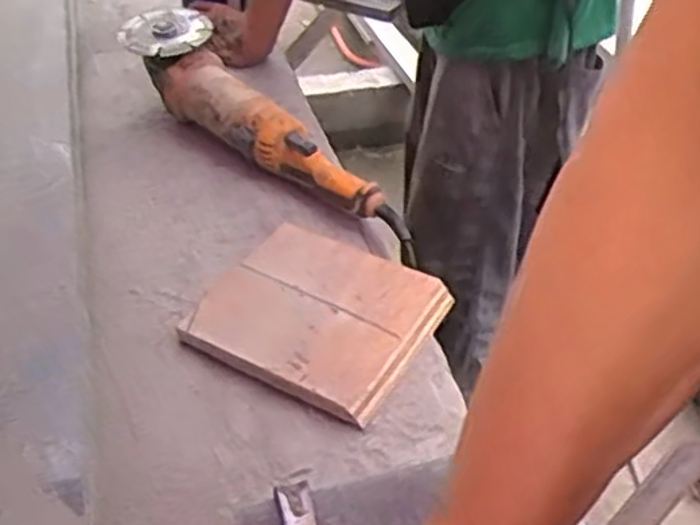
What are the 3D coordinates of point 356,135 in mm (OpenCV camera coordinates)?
(17, -367, 2432)

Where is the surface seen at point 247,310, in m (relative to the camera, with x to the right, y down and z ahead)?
(-0.087, 0.040, 0.712)

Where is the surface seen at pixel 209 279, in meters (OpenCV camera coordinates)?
(-0.131, 0.016, 0.785)

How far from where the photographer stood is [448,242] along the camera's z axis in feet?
3.960

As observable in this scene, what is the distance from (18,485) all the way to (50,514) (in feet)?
0.098

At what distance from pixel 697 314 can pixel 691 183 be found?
0.044 meters

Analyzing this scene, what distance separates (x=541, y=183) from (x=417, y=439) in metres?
0.632

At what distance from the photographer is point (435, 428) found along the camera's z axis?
64.7 centimetres

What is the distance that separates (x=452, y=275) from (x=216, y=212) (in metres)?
0.482

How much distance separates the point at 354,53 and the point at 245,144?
1766mm

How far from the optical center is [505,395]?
0.295 m

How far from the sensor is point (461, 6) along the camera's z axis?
103.8 centimetres

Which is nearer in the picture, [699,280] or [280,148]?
[699,280]

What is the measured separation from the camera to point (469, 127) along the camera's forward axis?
3.561ft

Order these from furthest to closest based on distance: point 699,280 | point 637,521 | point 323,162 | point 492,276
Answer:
point 492,276 → point 323,162 → point 637,521 → point 699,280

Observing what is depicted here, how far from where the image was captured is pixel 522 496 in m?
0.294

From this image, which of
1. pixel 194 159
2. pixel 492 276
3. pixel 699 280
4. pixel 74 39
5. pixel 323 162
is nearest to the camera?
pixel 699 280

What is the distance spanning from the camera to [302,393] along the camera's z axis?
0.661 metres

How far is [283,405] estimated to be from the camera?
0.658 meters

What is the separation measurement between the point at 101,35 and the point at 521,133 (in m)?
0.575

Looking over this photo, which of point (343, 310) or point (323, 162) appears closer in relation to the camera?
point (343, 310)

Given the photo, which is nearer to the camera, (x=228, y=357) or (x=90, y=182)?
(x=228, y=357)

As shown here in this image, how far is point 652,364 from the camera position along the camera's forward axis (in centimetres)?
28.0
